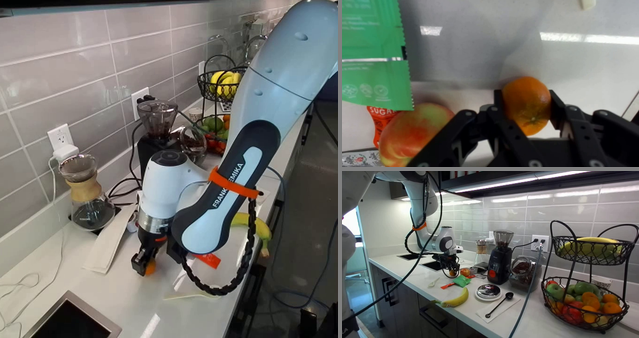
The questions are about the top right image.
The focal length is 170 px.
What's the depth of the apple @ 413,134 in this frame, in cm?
The camera is 12.4cm from the apple @ 413,134.
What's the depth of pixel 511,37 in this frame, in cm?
The camera is 14.8cm from pixel 511,37.
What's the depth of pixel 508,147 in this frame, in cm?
The camera is 8.3cm from pixel 508,147.
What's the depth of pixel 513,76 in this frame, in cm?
The camera is 17.1cm from pixel 513,76.
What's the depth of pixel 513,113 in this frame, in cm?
The camera is 14.1cm from pixel 513,113.
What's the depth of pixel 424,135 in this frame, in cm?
The camera is 12.5cm from pixel 424,135.
